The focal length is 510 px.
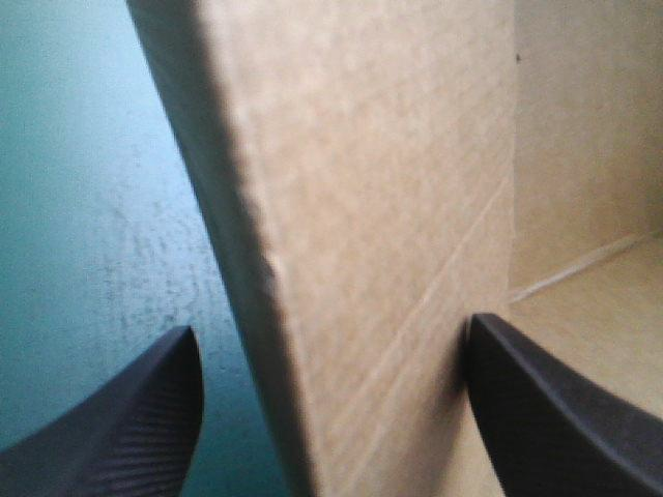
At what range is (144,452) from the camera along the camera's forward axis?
3.43 inches

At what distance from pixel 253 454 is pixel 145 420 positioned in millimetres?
245

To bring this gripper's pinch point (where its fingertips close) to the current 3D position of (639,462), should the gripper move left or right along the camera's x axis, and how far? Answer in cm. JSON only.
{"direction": "right", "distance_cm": 3.6}

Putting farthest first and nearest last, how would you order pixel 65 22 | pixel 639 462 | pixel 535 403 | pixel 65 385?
pixel 65 22 → pixel 65 385 → pixel 535 403 → pixel 639 462

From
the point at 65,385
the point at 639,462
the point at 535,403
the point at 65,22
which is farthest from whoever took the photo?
the point at 65,22

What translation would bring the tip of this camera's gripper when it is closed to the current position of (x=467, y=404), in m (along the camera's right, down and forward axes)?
(0.035, 0.016, 0.016)

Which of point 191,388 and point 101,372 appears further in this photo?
point 101,372

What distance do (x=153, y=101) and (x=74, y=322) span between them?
18.1cm

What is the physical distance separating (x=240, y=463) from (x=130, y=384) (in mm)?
244

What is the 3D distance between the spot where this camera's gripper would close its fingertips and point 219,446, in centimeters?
22.0

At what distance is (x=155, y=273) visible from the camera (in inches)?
13.43

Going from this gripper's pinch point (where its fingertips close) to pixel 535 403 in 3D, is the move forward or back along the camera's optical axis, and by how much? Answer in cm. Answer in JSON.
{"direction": "back", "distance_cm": 3.4}

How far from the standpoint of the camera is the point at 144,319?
0.325 metres

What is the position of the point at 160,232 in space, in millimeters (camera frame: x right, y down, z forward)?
(-116, 7, 355)

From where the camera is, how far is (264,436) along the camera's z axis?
1.034ft

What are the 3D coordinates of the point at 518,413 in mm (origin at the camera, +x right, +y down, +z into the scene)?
(34, 34, 93)

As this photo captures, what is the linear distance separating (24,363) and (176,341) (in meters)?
0.242

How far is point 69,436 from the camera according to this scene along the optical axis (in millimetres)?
75

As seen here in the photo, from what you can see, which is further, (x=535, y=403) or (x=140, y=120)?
(x=140, y=120)

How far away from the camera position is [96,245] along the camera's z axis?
1.107ft

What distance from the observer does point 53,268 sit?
0.323 m

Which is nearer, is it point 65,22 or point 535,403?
point 535,403

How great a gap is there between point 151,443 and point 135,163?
31.5 centimetres

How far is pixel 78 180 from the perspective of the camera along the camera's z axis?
13.95 inches

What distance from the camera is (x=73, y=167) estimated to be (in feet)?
1.172

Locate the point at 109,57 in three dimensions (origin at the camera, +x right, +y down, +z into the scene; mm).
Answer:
(-172, -131, 408)

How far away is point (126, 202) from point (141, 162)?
1.39 inches
